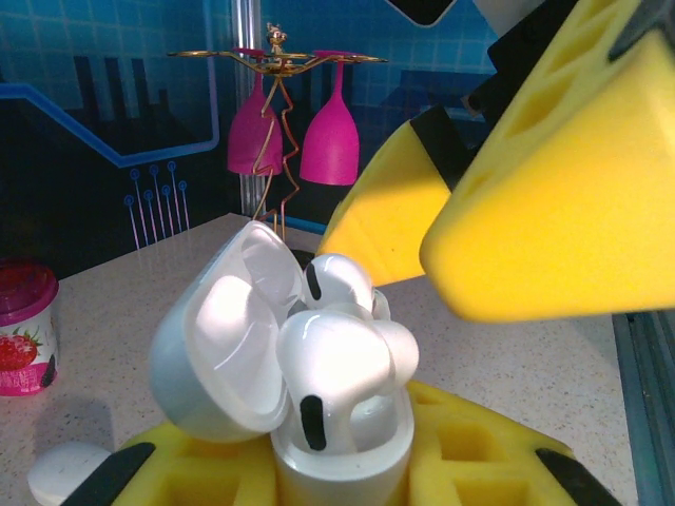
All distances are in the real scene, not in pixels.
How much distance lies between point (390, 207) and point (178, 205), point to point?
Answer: Around 68.9 cm.
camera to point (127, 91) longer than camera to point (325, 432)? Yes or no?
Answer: yes
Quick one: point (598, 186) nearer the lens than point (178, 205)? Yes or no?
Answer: yes
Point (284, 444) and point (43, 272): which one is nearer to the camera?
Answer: Pretty sure it's point (284, 444).
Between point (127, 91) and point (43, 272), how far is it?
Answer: ~34.7 cm
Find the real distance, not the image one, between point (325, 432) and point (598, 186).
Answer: It comes to 4.9 cm.
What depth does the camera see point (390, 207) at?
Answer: The camera is 13.6 cm from point (390, 207).
